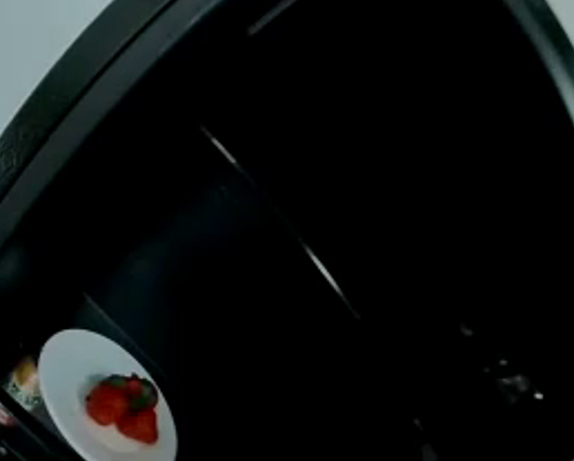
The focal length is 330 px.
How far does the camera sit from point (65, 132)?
0.118m

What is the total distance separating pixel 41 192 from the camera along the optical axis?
11.8 centimetres

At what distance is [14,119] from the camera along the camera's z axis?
11.3cm

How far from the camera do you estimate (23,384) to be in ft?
0.882
